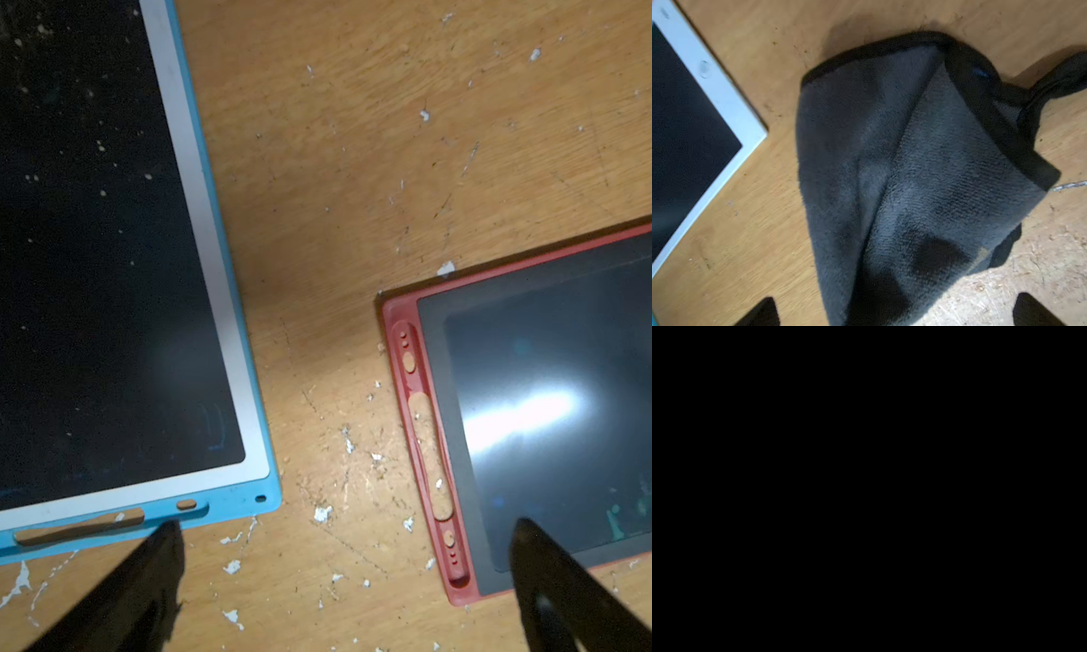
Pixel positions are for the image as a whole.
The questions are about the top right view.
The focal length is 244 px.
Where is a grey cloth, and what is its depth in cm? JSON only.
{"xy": [899, 164], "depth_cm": 14.3}
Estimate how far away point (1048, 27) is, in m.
0.140
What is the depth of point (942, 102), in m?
0.131
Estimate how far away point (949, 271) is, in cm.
12.7
